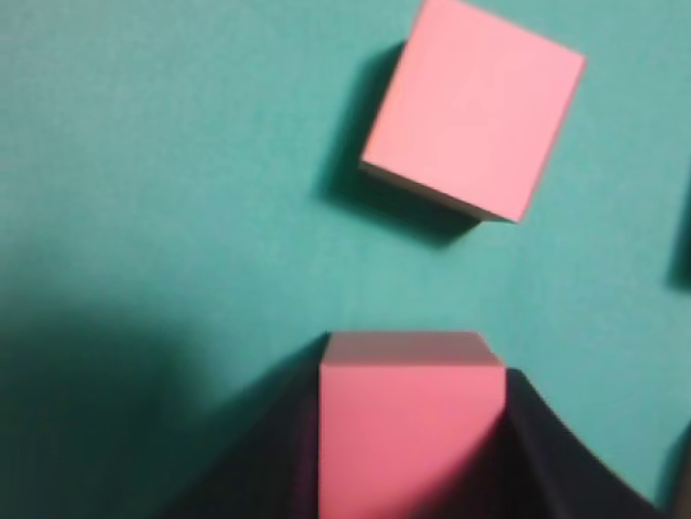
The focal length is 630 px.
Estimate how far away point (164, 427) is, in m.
0.135
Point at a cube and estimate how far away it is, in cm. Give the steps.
Pixel: (466, 125)
Edges: (394, 78), (553, 144)
Apparent size = √((553 − 394)² + (144 − 78)²) = 172 px
True size ≈ 3.0 cm
Distance from the camera = focal length × true size ÷ apparent size = 630 × 3.0 ÷ 172 = 11.0 cm
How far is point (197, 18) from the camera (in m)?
0.134
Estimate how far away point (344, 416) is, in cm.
10.3
